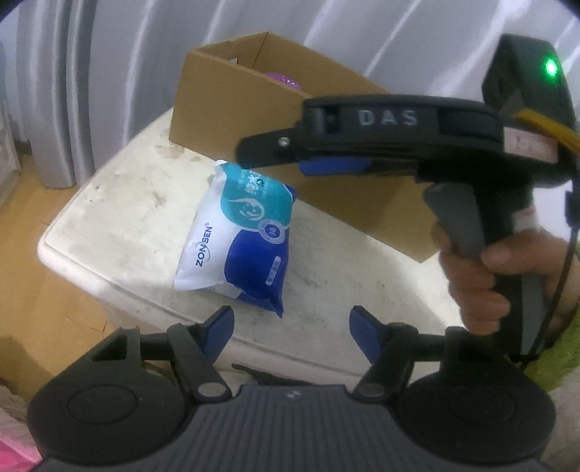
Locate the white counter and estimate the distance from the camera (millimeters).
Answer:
[119,218], 178 millimeters

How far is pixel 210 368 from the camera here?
69 mm

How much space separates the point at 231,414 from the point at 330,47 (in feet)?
1.882

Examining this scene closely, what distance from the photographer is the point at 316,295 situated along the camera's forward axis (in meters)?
0.216

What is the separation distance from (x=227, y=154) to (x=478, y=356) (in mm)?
254

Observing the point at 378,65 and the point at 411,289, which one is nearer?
the point at 411,289

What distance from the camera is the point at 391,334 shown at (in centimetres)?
9.2

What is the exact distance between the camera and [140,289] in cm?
15.8

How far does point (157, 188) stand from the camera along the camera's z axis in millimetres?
208

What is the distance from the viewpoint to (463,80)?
0.430 m

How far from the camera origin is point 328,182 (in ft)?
0.801

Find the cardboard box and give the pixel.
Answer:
(232,105)

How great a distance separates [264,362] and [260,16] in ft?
1.844

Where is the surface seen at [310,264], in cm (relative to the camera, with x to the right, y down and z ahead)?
(1.7, 1.8, 23.1)

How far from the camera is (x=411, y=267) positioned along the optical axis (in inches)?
11.44

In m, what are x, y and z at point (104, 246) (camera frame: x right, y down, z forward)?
(-0.134, 0.002, 0.161)

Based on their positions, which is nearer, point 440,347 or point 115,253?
point 440,347

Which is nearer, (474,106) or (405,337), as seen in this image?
(474,106)

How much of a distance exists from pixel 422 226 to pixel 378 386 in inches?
9.30
